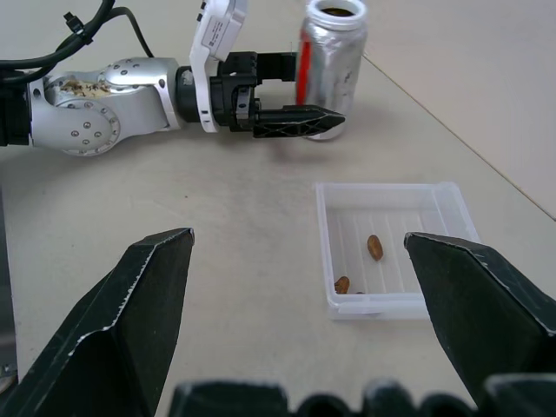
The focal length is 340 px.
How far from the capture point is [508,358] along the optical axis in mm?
63

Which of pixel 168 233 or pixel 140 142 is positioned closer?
pixel 168 233

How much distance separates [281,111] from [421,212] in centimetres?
15.3

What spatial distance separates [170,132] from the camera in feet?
1.130

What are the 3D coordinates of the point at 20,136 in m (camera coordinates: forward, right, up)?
(0.271, -0.201, 0.057)

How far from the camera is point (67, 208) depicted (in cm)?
28.7

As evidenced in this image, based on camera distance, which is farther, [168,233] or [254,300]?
[254,300]

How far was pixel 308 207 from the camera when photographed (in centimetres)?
29.8

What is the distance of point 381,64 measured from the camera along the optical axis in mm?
428

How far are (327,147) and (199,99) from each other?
0.132m

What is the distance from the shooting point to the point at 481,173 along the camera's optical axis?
1.105ft

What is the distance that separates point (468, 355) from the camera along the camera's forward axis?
0.074m

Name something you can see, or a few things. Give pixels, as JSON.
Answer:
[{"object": "clear box", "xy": [434, 216]}]

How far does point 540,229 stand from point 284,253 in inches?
9.10

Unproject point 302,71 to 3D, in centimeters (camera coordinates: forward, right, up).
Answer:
(31.3, 2.8, 12.6)

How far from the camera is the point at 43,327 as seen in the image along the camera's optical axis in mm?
235
